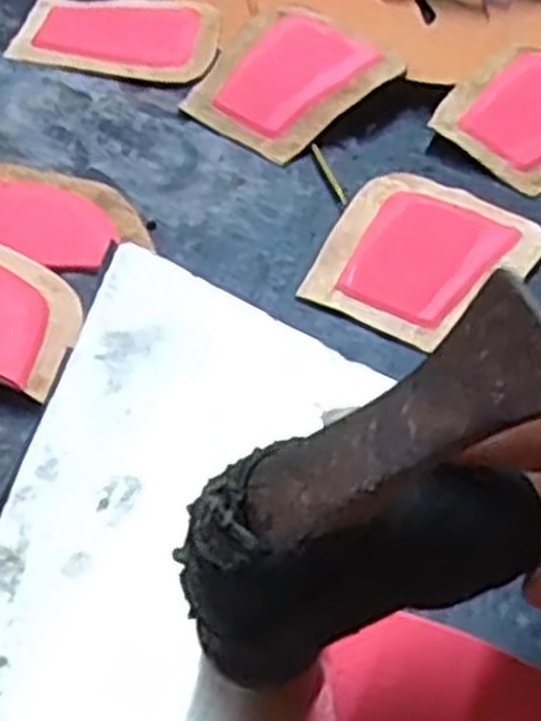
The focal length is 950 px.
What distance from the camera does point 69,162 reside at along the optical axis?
425mm

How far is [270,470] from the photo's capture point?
18.3cm

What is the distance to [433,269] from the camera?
380 mm

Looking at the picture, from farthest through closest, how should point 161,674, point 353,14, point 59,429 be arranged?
point 353,14 > point 59,429 > point 161,674

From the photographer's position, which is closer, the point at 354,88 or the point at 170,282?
the point at 170,282

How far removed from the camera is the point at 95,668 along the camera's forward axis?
0.784ft

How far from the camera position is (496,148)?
44.2 cm

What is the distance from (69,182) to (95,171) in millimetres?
15

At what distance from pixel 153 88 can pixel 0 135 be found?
0.081 metres

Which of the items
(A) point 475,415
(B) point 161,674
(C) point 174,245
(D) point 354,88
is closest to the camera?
(A) point 475,415

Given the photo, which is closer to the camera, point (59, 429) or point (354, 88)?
point (59, 429)

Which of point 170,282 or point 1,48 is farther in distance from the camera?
point 1,48

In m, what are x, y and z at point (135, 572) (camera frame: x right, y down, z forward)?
(-0.036, 0.056, 0.258)

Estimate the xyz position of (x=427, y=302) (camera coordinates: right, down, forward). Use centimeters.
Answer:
(6.1, -2.3, 36.7)

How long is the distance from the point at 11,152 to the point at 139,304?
0.458 ft

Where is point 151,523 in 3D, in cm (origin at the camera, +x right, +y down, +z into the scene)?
(-3.3, 4.5, 26.9)

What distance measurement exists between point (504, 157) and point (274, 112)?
4.33 inches

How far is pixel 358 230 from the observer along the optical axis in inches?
15.62

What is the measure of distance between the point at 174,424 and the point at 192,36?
27.9 centimetres

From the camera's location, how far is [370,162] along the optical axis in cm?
44.4

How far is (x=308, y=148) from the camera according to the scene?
0.439 meters

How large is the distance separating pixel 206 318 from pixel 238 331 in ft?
0.040

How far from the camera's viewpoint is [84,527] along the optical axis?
10.50 inches
